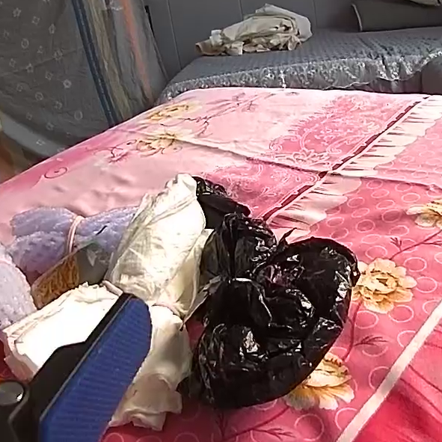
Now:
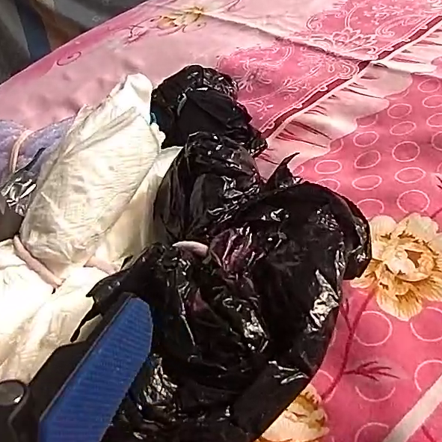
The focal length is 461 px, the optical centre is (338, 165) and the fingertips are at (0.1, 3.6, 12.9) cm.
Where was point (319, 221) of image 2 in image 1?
[328, 252]
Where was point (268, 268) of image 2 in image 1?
[303, 278]
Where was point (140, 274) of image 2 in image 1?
[220, 289]
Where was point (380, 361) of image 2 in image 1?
[374, 335]
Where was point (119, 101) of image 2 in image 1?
[177, 190]
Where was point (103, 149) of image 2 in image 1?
[173, 220]
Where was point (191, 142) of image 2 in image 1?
[231, 218]
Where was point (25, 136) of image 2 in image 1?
[79, 220]
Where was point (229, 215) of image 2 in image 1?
[263, 261]
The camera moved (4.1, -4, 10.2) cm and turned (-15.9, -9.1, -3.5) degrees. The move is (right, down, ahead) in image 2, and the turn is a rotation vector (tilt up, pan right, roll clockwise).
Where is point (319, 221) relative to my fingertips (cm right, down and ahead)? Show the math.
In image 1: (328, 252)
Lens distortion: small
Without the rotation = (328, 252) rotated by (15.9, 9.1, 3.5) degrees = (400, 124)
Parallax in y = 124 − 221 = -97 px
Pixels from centre = 124 − 165 = -41 px
Depth = (focal length × move down − pixels from centre × move ahead) / parallax = (461 × (-4) − (-41) × 10.2) / (-97) = (-1844 − (-418.2)) / (-97) = -1425.8 / (-97) = 14.7 cm
Right of the camera = (x − centre x) × depth / focal length = (319 − 338) × 14.7 / 461 = -0.6 cm
Down from the camera = (y − centre y) × depth / focal length = (221 − 165) × 14.7 / 461 = 1.8 cm
Offset = (right, down, depth) − fingertips = (-0.6, 1.8, 14.7) − (0.1, 3.6, 12.9) = (-0.7, -1.8, 1.8) cm
Between the fingers? no
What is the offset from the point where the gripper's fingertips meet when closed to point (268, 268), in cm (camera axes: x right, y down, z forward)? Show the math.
In image 1: (303, 278)
Lens distortion: small
Without the rotation = (303, 278) rotated by (15.9, 9.1, 3.5) degrees = (374, 148)
Parallax in y = 148 − 268 = -120 px
Pixels from centre = 148 − 165 = -17 px
Depth = (focal length × move down − pixels from centre × move ahead) / parallax = (461 × (-4) − (-17) × 10.2) / (-120) = (-1844 − (-173.4)) / (-120) = -1670.6 / (-120) = 13.9 cm
Right of the camera = (x − centre x) × depth / focal length = (268 − 338) × 13.9 / 461 = -2.1 cm
Down from the camera = (y − centre y) × depth / focal length = (268 − 165) × 13.9 / 461 = 3.1 cm
Offset = (right, down, depth) − fingertips = (-2.1, 3.1, 13.9) − (0.1, 3.6, 12.9) = (-2.2, -0.5, 1.0) cm
Between the fingers? maybe
